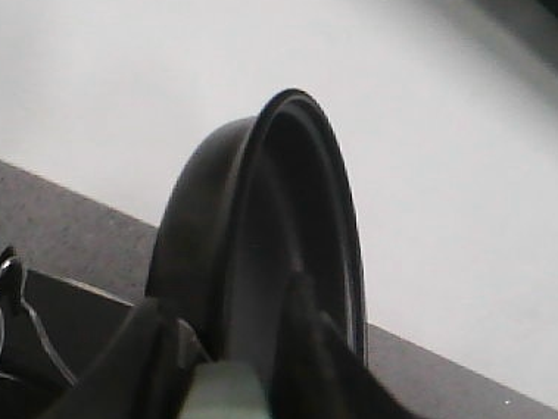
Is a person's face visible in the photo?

No, there isn't one.

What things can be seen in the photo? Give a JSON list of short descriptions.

["dark round pan-like object", "blurry dark gripper fingers", "thin metal wires", "grey speckled surface", "pale wall", "blurry pale green thing at the bottom edge"]

depth of the pan at pixel (276, 225)
(in m) Return JSON.

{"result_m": 0.257}

how far is it the surface at (102, 357) to the pan at pixel (276, 225)
(in m) Return JSON.

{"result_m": 0.161}

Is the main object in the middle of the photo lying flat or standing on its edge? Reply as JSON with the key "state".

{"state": "standing on its edge"}

